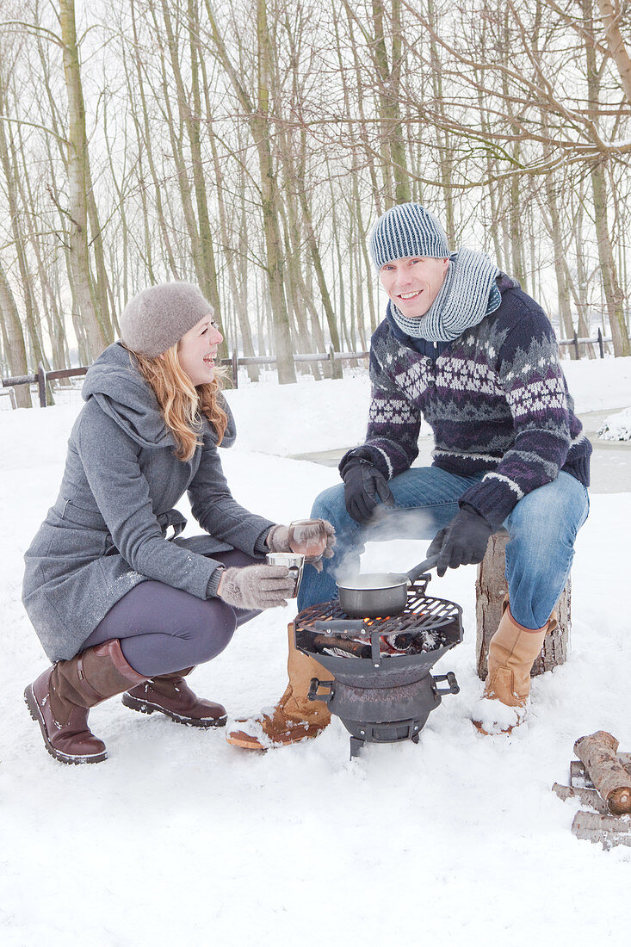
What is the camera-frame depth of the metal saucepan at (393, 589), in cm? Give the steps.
Edges: (338, 589), (436, 564)
Actual size parallel to the image plane ≈ 28.7 cm
Size in pixels = √((436 − 338)² + (589 − 564)²) = 101 px
Focal length ≈ 750 px
Distance from the camera = focal length × actual size ÷ size in pixels = 750 × 28.7 ÷ 101 = 213.1 cm
